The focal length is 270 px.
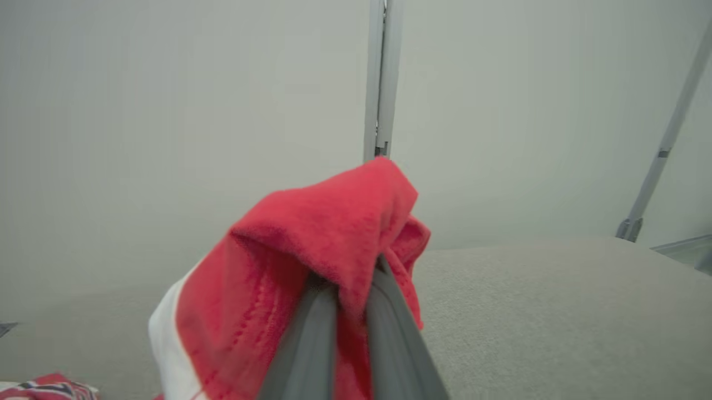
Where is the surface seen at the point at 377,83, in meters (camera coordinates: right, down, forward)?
(0.048, -0.298, 0.627)

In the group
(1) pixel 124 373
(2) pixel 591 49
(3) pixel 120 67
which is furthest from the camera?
(2) pixel 591 49

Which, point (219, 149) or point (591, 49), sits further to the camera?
point (591, 49)

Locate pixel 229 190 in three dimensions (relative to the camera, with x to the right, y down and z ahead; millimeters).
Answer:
(-301, -53, 643)

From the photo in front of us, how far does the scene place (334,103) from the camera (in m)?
0.620

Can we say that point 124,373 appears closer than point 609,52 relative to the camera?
Yes

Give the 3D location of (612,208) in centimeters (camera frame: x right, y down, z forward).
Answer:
(92.7, -1.7, 96.1)

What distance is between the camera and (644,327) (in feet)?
1.023

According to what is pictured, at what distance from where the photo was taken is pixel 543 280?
0.397 meters

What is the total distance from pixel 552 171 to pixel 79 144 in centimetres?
121.4

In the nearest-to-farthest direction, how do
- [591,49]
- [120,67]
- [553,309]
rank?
[553,309]
[120,67]
[591,49]

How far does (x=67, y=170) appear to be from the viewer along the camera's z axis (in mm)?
544

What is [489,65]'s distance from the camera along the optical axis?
658 mm

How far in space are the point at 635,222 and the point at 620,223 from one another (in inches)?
1.79

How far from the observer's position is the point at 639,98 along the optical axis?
31.10 inches

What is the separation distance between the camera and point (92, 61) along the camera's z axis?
482mm

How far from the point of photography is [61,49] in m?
0.462

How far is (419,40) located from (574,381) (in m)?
0.656

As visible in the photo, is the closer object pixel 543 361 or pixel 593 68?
pixel 543 361

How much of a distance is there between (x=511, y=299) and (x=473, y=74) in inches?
21.72

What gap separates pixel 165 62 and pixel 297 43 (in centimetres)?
25.9

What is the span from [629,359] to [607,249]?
1.043 feet

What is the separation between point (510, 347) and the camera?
11.08 inches
